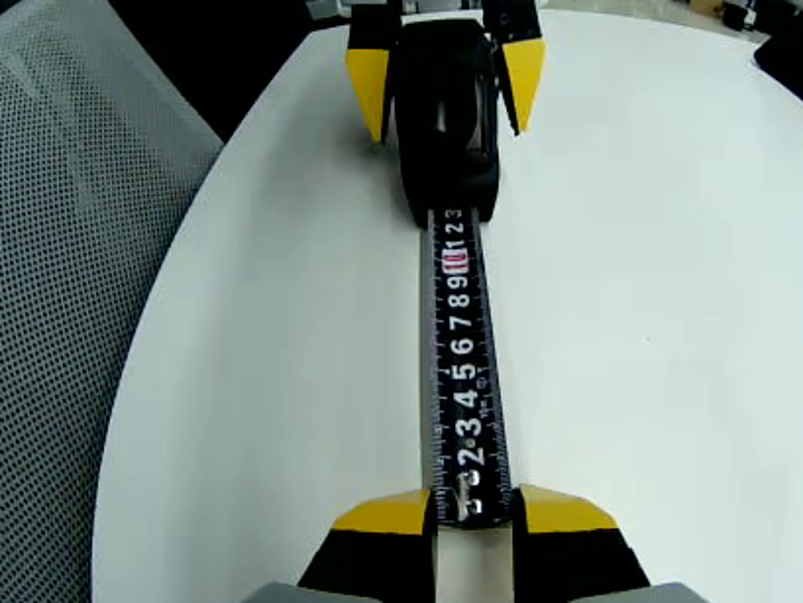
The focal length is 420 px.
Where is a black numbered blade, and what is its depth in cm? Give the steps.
Position in the image: (466, 403)
Edge pixels: (431, 371), (495, 366)
Span in the image = sqrt((495 - 431)^2 + (371 - 366)^2) = 64 px
Real span: about 2.2 cm
Distance = focal length * real span / span in the image = 420 * 2.2 / 64 = 14.4 cm
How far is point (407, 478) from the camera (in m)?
0.129
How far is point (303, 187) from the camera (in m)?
0.224
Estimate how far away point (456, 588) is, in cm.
10.6
